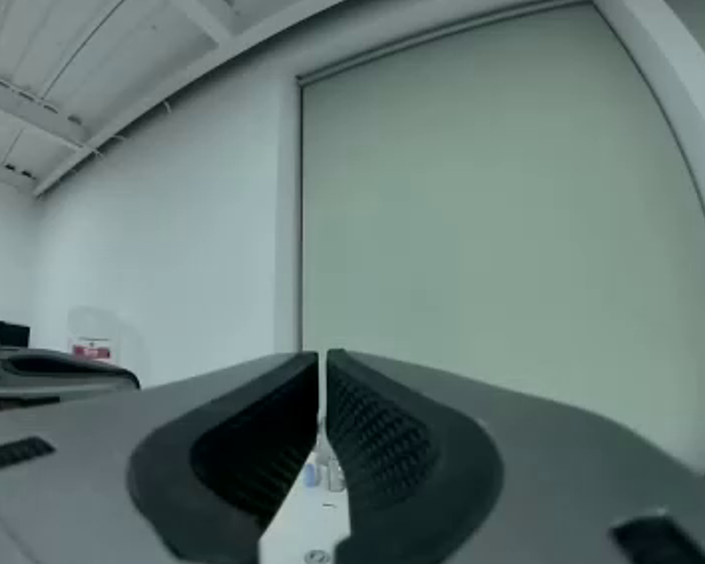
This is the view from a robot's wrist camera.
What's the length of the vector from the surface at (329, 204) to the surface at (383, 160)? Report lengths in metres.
about 0.28 m
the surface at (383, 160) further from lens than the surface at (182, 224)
nope
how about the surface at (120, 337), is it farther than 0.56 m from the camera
yep
